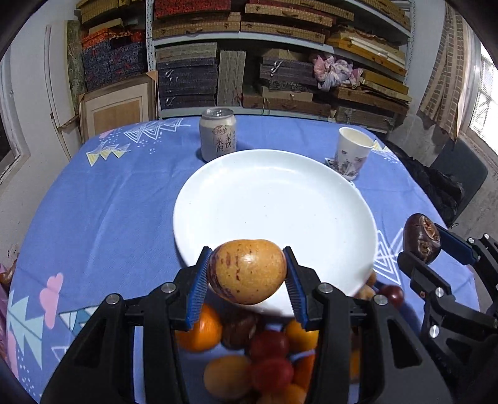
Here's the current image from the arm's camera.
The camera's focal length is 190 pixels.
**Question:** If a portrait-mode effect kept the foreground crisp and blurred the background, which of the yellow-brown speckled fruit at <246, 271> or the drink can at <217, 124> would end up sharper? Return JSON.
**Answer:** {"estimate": "the yellow-brown speckled fruit"}

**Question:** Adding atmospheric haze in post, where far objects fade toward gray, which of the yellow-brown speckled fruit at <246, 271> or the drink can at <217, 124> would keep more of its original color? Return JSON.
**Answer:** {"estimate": "the yellow-brown speckled fruit"}

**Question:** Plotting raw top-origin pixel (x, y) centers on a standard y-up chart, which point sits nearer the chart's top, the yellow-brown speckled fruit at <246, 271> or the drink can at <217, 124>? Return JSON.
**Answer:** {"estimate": "the yellow-brown speckled fruit"}

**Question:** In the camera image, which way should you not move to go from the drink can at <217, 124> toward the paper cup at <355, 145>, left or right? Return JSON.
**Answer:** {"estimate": "left"}

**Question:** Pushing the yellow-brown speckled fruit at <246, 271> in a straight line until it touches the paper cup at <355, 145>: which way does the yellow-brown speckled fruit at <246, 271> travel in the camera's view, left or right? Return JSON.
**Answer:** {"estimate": "right"}

